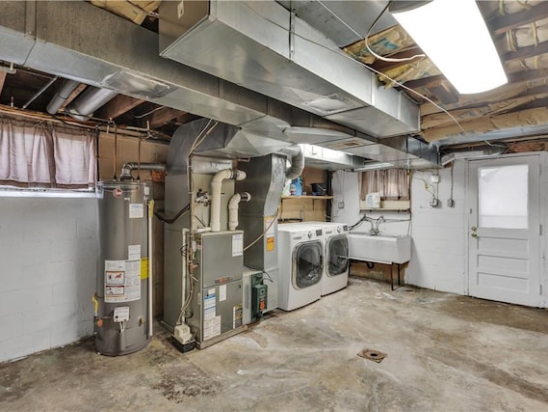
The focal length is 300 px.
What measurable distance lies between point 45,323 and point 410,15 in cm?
357

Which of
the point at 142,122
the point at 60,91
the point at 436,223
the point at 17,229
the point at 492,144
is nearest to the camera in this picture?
the point at 60,91

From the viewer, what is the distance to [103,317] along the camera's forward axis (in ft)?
8.67

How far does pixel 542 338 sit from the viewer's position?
3.21 metres

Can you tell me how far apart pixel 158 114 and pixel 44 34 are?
192cm

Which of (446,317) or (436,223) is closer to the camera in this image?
(446,317)

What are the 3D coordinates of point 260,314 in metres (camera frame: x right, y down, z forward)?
(-0.16, 1.25, 3.44)

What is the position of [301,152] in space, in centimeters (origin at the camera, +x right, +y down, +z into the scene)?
(34, -65, 364)

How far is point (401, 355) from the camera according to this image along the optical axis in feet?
9.12

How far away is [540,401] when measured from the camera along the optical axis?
7.18 ft

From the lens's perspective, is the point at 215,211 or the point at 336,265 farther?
the point at 336,265

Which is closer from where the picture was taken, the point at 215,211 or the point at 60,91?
the point at 60,91

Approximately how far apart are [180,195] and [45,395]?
74.8 inches

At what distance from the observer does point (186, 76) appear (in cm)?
160

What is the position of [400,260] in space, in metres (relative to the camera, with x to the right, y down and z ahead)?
(1.97, 0.85, 4.72)

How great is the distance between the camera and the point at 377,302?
4.24 meters

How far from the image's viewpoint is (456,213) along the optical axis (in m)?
4.73

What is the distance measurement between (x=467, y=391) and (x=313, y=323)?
60.7 inches

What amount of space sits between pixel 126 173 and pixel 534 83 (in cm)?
334

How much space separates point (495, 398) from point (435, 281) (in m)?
2.88

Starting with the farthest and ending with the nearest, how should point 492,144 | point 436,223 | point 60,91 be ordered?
point 436,223
point 492,144
point 60,91

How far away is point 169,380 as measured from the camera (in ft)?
7.57

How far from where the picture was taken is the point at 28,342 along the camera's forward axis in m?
2.58
